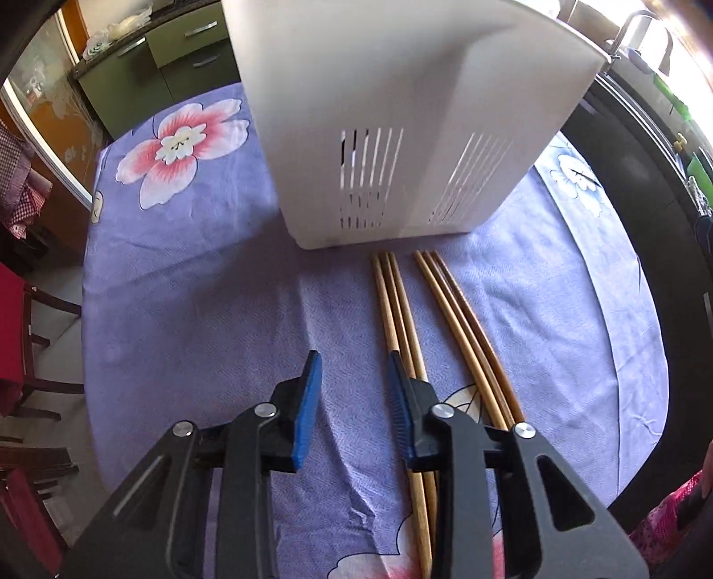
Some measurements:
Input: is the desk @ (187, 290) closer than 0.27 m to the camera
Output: yep
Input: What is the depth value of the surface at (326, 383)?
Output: 0.149 m
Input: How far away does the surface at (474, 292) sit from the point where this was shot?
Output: 0.173 m
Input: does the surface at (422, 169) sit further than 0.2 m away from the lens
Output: nope
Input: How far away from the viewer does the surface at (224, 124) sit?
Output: 0.223 m
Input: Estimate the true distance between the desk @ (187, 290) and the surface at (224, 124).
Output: 0.185 m
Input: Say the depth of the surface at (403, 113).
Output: 0.080 m
